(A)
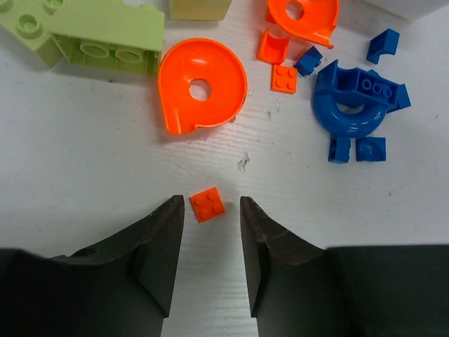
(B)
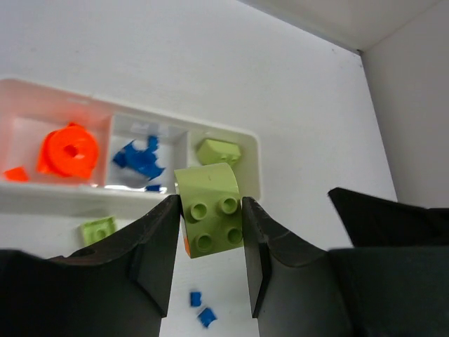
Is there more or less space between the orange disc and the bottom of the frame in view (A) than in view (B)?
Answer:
more
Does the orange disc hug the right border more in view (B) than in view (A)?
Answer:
no
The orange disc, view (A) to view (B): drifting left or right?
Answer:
left
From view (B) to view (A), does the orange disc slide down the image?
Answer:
no
